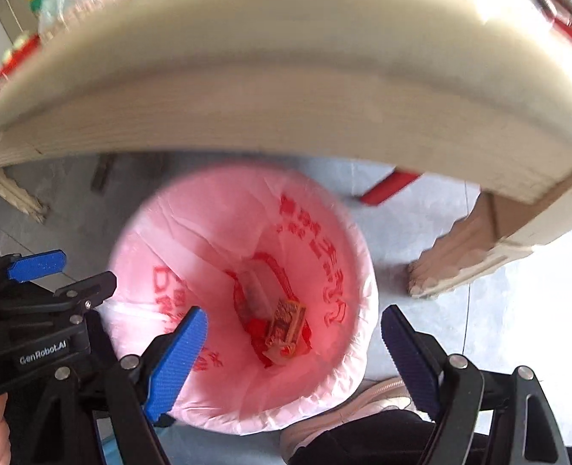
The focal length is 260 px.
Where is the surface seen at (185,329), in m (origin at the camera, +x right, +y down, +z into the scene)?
(-0.040, 0.038, 0.093)

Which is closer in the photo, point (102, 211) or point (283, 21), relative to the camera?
point (283, 21)

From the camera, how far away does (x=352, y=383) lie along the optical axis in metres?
0.17

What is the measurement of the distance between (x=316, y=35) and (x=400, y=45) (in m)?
0.03

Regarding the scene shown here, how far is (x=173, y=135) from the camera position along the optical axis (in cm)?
15.0

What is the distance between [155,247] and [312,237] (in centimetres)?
18.3

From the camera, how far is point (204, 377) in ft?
0.81

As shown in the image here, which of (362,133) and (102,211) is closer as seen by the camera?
(362,133)

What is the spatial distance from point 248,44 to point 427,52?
65 millimetres

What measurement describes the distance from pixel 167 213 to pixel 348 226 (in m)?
0.19

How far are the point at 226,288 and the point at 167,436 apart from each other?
35.8 centimetres

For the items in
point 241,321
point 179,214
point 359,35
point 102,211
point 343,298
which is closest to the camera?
point 359,35

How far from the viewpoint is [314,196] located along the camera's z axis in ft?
0.80

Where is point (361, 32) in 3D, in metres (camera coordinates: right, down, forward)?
(0.025, -0.068, 0.067)

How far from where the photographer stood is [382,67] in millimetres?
79

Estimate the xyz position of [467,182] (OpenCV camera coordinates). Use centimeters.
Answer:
(11.7, -3.4, 13.8)

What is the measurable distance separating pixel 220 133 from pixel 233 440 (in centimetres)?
50.4

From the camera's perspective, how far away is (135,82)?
9.9 centimetres

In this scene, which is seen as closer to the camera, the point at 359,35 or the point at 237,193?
the point at 359,35

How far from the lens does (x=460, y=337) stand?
0.40 metres

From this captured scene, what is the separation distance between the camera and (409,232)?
1.621ft

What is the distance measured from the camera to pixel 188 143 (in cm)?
15.9

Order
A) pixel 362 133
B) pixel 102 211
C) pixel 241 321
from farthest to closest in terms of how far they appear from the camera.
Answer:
pixel 102 211 > pixel 241 321 > pixel 362 133
